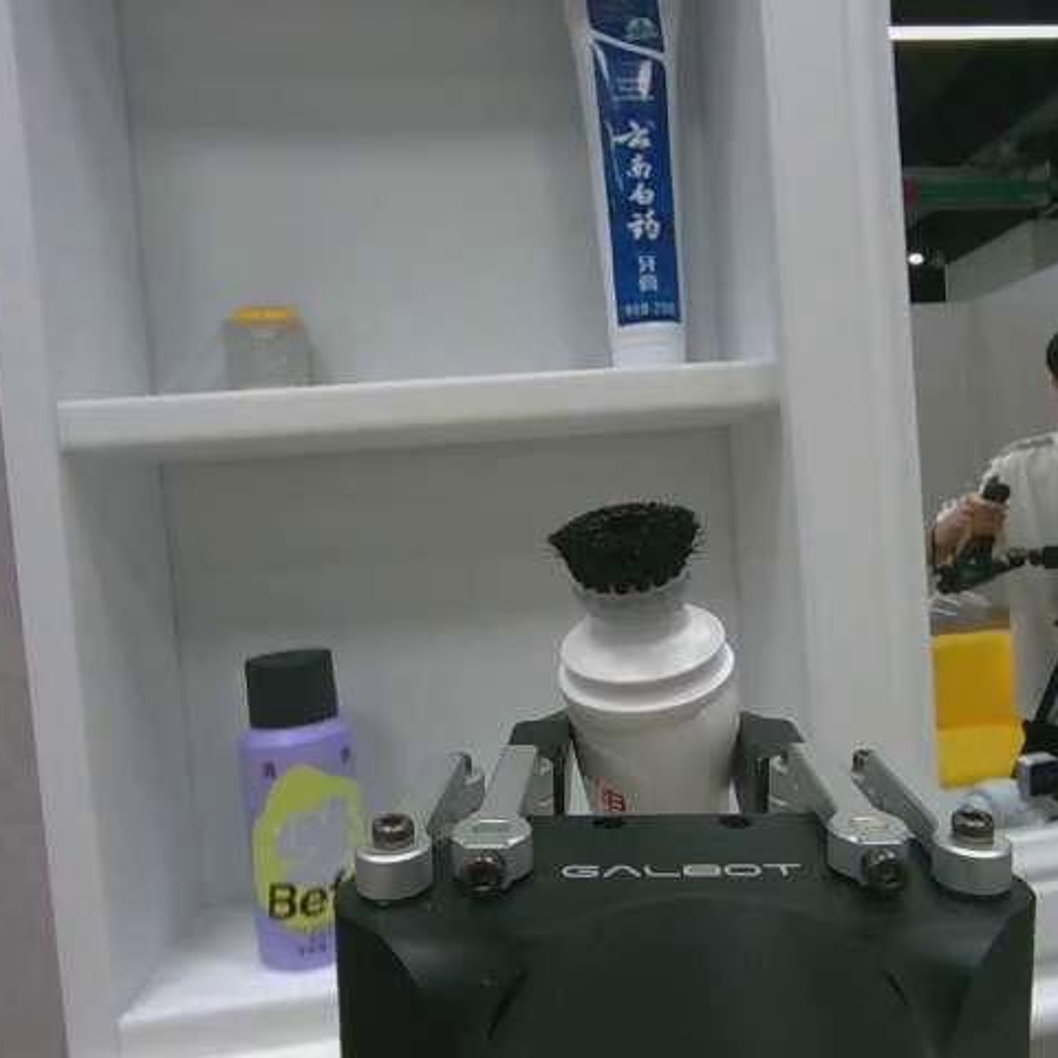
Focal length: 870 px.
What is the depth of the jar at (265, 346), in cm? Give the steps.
Actual size ≈ 3.8 cm
Edge pixels: (224, 350), (312, 343)
Size in the image = √((312 - 224)² + (350 - 343)²) = 88 px
Depth = focal length × actual size / size in the image = 870 × 3.8 / 88 = 37.6 cm
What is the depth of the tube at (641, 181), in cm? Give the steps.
Actual size ≈ 3.3 cm
Edge pixels: (598, 184), (675, 179)
Size in the image = √((675 - 598)² + (184 - 179)²) = 77 px
Depth = focal length × actual size / size in the image = 870 × 3.3 / 77 = 37.3 cm
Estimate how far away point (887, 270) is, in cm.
32.3
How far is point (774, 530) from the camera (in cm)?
35.0
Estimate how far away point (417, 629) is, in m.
0.418
